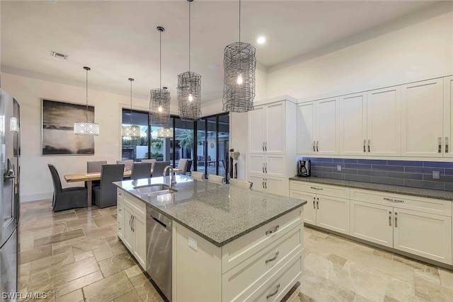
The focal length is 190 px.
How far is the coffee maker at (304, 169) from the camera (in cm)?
364.6
